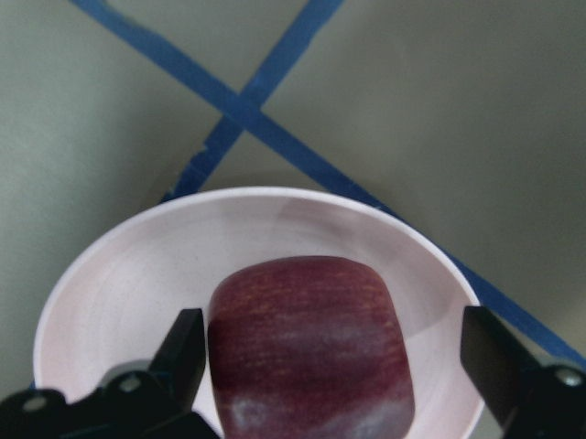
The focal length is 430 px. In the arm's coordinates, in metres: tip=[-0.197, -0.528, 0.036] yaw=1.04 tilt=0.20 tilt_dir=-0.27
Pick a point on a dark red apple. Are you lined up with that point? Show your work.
Dark red apple: at (308, 357)
Where the gripper would land: (331, 321)
Gap right in the image ≈ -0.010 m
Gap up in the image ≈ 0.007 m, after correcting for the viewing angle (in raw pixels, the point is below the landing spot)
Image right, in the arm's axes = (cos(yaw), sin(yaw)) = (cos(1.04), sin(1.04)) = (0.506, 0.862)
Image up, in the arm's axes = (-sin(yaw), cos(yaw)) = (-0.862, 0.506)
Move = gap right × image right + gap up × image up = -0.010 × (0.506, 0.862) + 0.007 × (-0.862, 0.506) = (-0.011, -0.005) m
New position = tip + move = (-0.197, -0.528) + (-0.011, -0.005) = (-0.208, -0.533) m
Length of the move = √((-0.011)² + (-0.005)²) = 0.012 m
Lined up (within 0.02 m)? 0.012 < 0.02, so yes
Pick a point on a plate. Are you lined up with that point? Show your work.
Plate: at (159, 264)
Where the gripper would land: (331, 321)
Gap right in the image ≈ -0.072 m
Gap up in the image ≈ 0.008 m
Image right, in the arm's axes = (cos(yaw), sin(yaw)) = (cos(1.04), sin(1.04)) = (0.506, 0.862)
Image up, in the arm's axes = (-sin(yaw), cos(yaw)) = (-0.862, 0.506)
Move = gap right × image right + gap up × image up = -0.072 × (0.506, 0.862) + 0.008 × (-0.862, 0.506) = (-0.043, -0.058) m
New position = tip + move = (-0.197, -0.528) + (-0.043, -0.058) = (-0.240, -0.586) m
Length of the move = √((-0.043)² + (-0.058)²) = 0.072 m
Lined up (within 0.02 m)? 0.072 ≥ 0.02, so no
